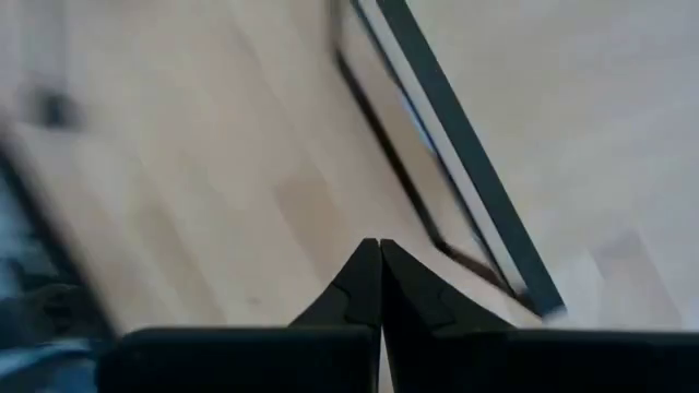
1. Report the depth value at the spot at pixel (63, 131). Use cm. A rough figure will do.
I'd estimate 33 cm.
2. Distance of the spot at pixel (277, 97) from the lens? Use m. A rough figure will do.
The depth is 0.33 m.
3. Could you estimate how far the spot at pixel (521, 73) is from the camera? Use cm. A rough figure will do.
Maybe 18 cm.
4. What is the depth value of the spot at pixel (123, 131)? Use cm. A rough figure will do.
33 cm, roughly.
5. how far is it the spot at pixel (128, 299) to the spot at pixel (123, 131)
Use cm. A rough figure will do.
16 cm or so.
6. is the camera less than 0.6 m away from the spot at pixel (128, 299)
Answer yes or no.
yes
